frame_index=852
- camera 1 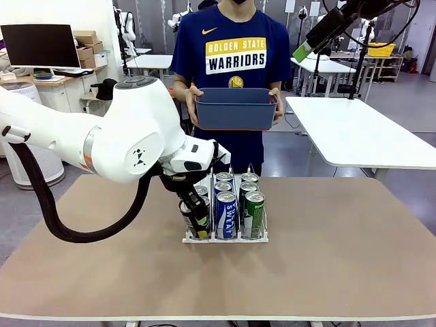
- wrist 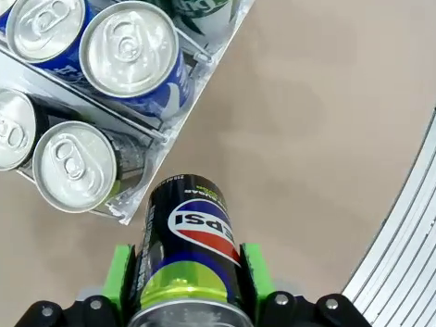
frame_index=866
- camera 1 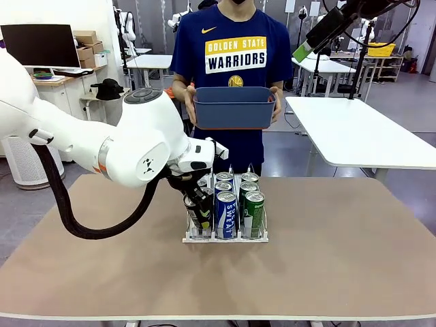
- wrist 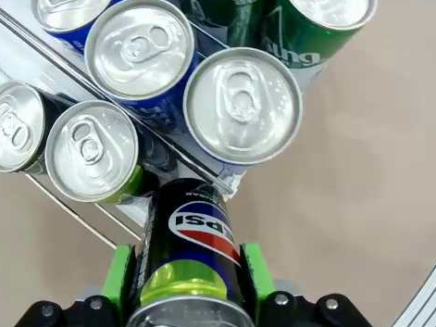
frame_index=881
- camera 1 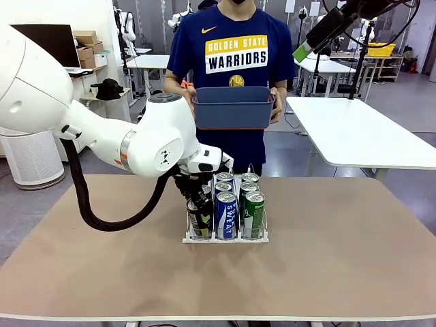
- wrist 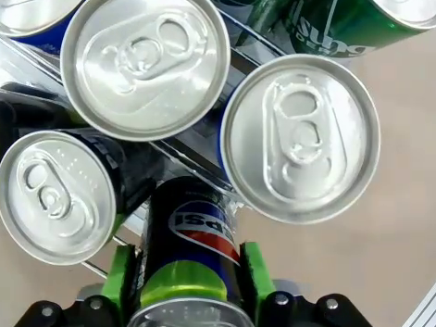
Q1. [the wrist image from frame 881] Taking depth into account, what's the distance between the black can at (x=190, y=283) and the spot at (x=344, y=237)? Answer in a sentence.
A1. Taking depth into account, the black can at (x=190, y=283) and the spot at (x=344, y=237) are 0.188 m apart.

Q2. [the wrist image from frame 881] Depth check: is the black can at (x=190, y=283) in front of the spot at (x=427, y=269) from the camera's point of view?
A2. yes

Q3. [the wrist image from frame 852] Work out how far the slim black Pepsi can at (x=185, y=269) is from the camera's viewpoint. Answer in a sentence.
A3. From the lens, the slim black Pepsi can at (x=185, y=269) is about 0.115 m away.

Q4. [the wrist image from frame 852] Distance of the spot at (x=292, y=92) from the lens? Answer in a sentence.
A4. The distance between the lens and the spot at (x=292, y=92) is 0.303 m.

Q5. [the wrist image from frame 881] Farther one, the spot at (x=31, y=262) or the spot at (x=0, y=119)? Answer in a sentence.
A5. Of the spot at (x=31, y=262) and the spot at (x=0, y=119), the camera is farther from the spot at (x=31, y=262).

